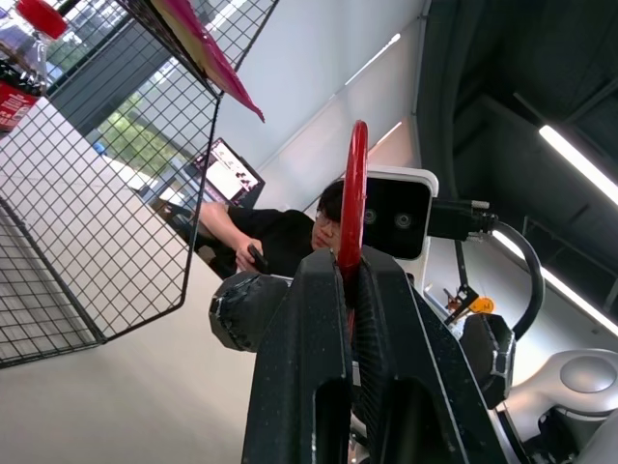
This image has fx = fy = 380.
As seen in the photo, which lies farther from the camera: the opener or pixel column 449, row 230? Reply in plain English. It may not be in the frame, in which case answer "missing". Pixel column 449, row 230 is more distant.
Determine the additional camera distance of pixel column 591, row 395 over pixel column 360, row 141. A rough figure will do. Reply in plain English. Pixel column 591, row 395 is 0.21 m farther back.
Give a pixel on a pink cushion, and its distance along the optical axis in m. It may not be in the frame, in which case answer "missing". missing
